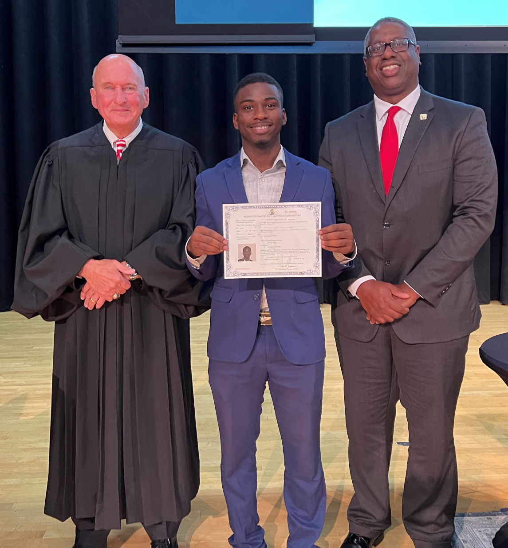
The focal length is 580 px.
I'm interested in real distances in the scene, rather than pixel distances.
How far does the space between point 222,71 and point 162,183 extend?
15.4 feet

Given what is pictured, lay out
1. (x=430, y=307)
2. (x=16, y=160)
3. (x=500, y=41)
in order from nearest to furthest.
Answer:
(x=430, y=307), (x=500, y=41), (x=16, y=160)

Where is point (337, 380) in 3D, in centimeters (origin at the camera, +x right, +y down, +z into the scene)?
(58, 74, 400)

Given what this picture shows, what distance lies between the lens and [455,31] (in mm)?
3332

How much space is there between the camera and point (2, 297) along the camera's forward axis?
20.5 ft

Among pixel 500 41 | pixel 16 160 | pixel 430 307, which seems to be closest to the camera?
pixel 430 307

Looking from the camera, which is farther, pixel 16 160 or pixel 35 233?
pixel 16 160

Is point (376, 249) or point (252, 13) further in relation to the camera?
point (252, 13)

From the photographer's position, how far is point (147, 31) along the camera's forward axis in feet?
11.3

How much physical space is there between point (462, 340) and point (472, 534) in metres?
0.77

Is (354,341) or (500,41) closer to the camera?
(354,341)

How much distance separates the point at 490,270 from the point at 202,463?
4.99 meters

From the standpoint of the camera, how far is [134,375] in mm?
2008

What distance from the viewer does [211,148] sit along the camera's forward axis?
6.42 m

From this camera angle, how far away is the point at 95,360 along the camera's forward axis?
200 centimetres

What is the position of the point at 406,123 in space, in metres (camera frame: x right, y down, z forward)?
(0.53, -0.52, 2.01)

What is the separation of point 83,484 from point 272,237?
1108 mm

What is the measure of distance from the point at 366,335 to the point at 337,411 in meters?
1.56

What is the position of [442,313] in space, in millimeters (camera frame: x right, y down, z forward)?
(631, 132, 1936)

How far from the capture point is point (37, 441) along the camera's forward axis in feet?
10.1

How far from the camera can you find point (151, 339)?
79.7 inches

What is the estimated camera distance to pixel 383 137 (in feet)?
6.62

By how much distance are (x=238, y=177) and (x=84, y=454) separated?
1.10 metres
